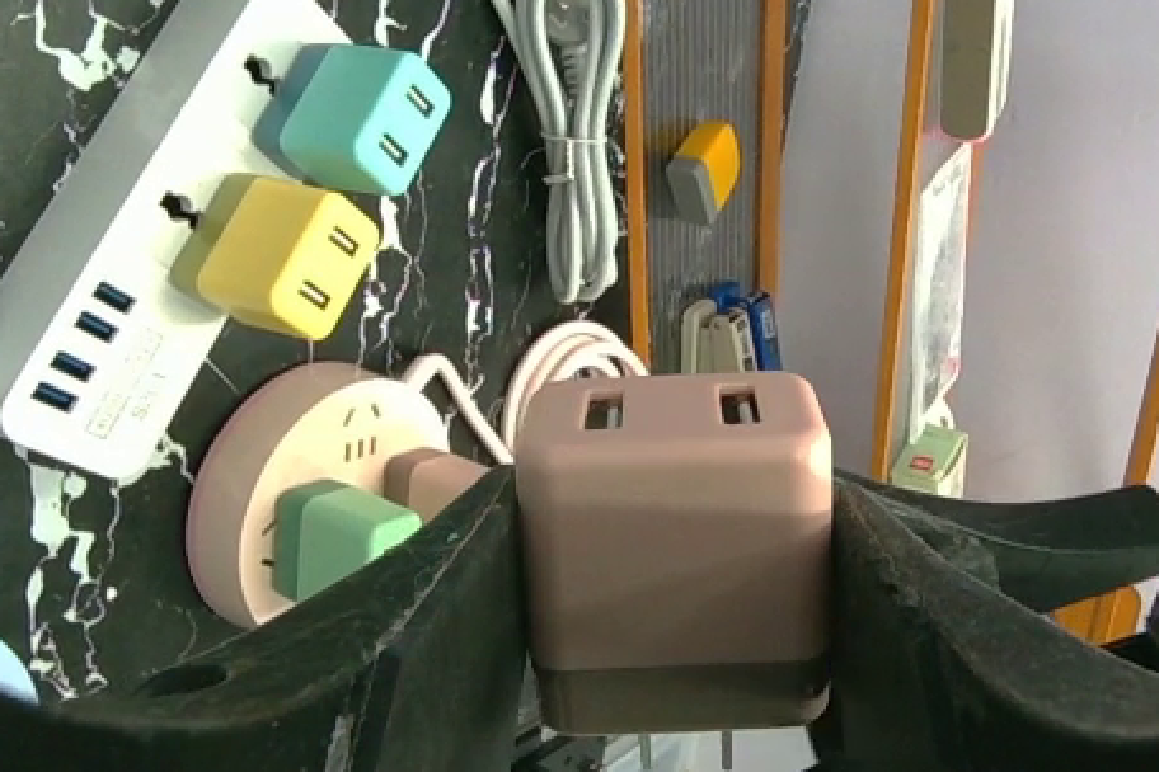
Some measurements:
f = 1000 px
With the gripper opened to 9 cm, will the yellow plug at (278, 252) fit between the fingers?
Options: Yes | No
Yes

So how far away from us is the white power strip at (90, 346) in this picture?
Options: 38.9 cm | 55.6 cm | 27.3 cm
27.3 cm

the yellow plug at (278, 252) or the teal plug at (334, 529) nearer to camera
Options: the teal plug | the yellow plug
the yellow plug

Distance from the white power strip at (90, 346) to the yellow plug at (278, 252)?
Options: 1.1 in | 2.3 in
2.3 in

